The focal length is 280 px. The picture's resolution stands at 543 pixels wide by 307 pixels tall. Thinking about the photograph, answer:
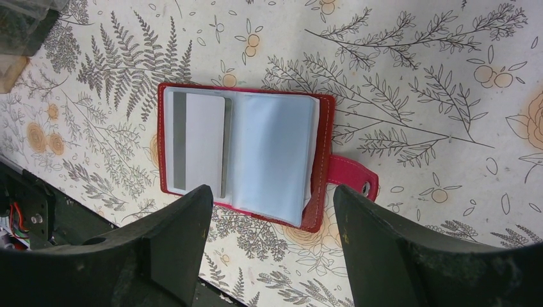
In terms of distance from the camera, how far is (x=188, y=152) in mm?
238

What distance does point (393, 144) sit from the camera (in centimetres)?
18.4

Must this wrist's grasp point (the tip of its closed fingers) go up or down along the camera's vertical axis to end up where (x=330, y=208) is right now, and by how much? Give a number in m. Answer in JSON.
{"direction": "down", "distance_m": 0.021}

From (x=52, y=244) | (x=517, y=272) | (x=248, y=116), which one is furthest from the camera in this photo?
(x=52, y=244)

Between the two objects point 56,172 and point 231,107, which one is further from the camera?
point 56,172

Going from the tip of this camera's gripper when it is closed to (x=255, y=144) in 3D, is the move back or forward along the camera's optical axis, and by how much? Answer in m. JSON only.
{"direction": "forward", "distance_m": 0.063}

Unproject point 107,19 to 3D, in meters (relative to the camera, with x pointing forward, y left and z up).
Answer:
(0.262, 0.159, 0.131)

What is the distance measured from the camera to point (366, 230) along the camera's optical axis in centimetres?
9.7

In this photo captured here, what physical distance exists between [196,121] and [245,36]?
7.8 cm

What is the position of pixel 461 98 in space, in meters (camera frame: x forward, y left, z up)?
(0.164, -0.112, 0.035)

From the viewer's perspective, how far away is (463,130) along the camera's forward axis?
166 millimetres

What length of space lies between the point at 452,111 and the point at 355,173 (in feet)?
0.229

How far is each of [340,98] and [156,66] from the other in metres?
0.168

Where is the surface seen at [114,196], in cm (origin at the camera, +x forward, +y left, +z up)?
(30.9, 18.0, -4.5)

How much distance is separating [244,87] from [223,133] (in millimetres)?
40

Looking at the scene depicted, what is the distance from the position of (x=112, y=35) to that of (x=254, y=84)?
0.160 metres

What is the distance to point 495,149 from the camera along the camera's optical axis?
16.2 centimetres

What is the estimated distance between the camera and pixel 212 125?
22.4 cm

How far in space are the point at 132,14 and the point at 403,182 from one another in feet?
0.880

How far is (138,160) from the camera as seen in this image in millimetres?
282

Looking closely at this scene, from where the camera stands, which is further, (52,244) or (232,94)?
(52,244)

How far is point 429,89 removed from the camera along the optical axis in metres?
0.169

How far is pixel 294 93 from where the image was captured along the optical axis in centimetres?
20.0

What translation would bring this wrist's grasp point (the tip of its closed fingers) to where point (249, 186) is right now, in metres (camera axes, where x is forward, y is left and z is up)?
(0.072, 0.019, -0.005)

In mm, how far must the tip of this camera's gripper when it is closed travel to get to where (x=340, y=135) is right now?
75

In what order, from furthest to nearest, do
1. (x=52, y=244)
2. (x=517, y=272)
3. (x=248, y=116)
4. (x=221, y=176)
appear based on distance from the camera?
(x=52, y=244) → (x=221, y=176) → (x=248, y=116) → (x=517, y=272)

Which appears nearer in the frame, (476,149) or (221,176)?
(476,149)
